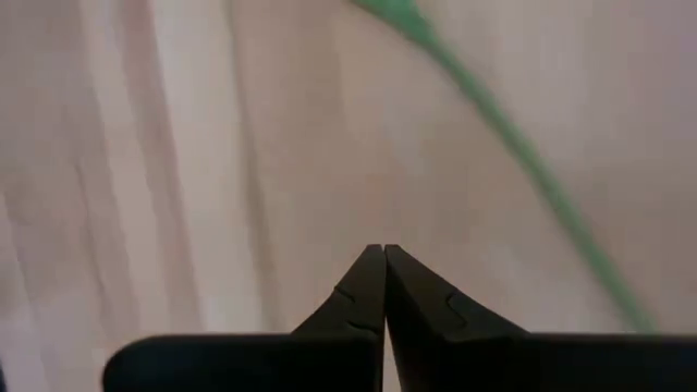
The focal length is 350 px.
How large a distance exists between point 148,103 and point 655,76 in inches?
8.71

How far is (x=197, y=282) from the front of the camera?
0.190 metres

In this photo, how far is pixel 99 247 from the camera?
8.18 inches

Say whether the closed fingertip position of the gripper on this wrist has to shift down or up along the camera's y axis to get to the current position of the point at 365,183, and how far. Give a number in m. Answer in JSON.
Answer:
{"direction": "up", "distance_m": 0.025}

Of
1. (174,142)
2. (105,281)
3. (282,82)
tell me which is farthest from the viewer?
(105,281)

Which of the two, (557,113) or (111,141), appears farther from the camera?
(111,141)

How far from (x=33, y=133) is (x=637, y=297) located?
1.052ft

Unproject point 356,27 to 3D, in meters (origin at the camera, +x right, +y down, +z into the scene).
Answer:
(0.003, -0.072, 0.148)

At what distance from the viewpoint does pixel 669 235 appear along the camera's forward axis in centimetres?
12.6

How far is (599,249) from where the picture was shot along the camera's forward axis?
13.3 centimetres

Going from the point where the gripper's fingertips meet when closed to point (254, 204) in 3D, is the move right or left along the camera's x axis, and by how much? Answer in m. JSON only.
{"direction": "left", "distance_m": 0.058}

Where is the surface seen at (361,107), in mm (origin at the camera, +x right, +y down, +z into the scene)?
(5, -39, 152)

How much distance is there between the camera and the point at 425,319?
2.55 inches

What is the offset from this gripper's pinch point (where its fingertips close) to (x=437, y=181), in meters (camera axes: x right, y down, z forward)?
(0.026, -0.026, 0.038)

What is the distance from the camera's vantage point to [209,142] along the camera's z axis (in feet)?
0.579

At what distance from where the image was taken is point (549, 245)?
0.138 m

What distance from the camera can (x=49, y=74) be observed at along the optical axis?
203 mm

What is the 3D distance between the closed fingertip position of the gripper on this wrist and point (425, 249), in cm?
4.8

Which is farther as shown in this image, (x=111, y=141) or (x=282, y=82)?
(x=111, y=141)

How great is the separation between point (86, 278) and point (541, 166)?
10.08 inches

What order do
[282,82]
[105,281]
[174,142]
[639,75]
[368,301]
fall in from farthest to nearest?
[105,281] → [174,142] → [282,82] → [639,75] → [368,301]

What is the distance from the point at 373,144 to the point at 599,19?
9.3 cm

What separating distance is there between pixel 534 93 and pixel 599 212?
2.02 inches

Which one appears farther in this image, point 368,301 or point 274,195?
point 274,195

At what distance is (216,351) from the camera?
34 mm

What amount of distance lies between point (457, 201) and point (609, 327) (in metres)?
0.075

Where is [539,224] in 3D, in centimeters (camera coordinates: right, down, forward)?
(7.4, 1.0, 13.8)
